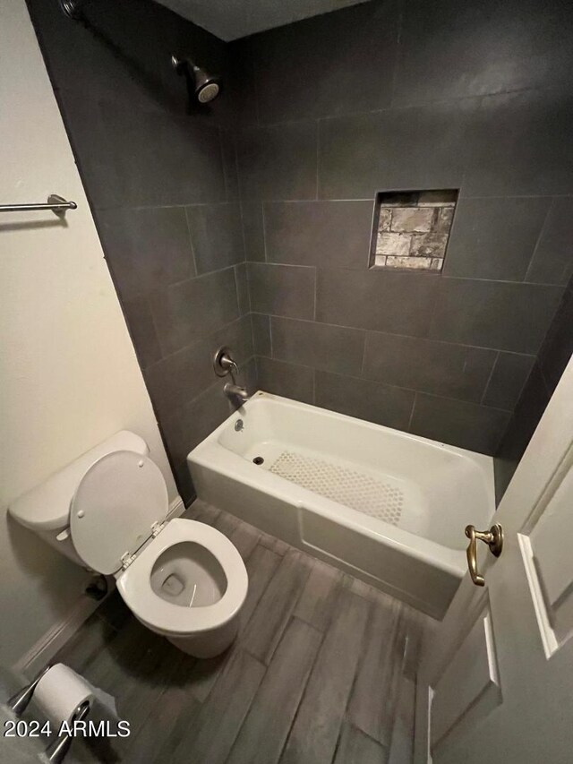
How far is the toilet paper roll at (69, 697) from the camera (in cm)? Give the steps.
Edge pixels: (44, 671), (115, 719)
Actual span ≈ 18.8 cm
Span in pixels = √((115 − 44)² + (719 − 671)²) = 86 px
Focal length ≈ 300 px
Depth = focal length × actual span ÷ span in pixels = 300 × 18.8 ÷ 86 = 65.6 cm
